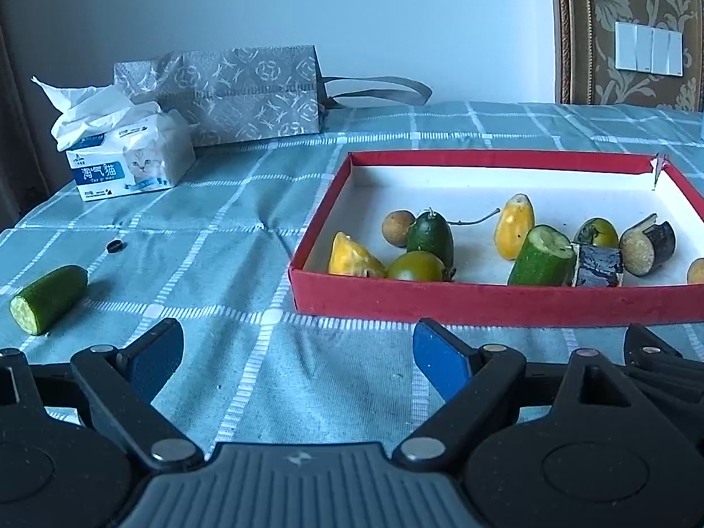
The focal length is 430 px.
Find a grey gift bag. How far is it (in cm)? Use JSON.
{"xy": [270, 91], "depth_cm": 53.8}
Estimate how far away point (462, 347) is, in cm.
10.9
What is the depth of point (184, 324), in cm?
26.2
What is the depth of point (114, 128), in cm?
45.2
